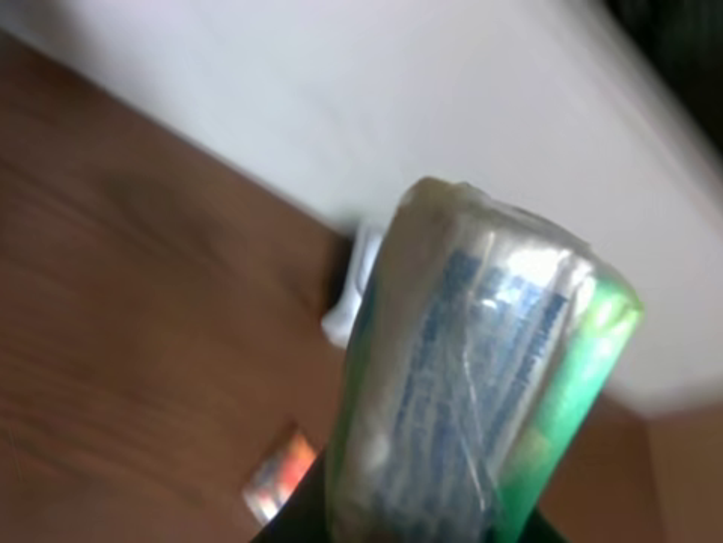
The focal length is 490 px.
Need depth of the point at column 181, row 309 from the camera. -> approximately 0.484 meters
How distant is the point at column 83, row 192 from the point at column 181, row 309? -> approximately 0.139 meters
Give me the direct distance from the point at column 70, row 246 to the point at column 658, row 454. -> approximately 1.106 meters
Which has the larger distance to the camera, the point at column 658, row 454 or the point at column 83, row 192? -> the point at column 658, row 454
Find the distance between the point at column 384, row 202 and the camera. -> approximately 0.593 meters
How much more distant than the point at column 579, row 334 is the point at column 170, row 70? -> approximately 0.408 meters
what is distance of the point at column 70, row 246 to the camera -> approximately 0.444 meters
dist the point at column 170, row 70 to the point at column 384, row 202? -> approximately 0.263 meters
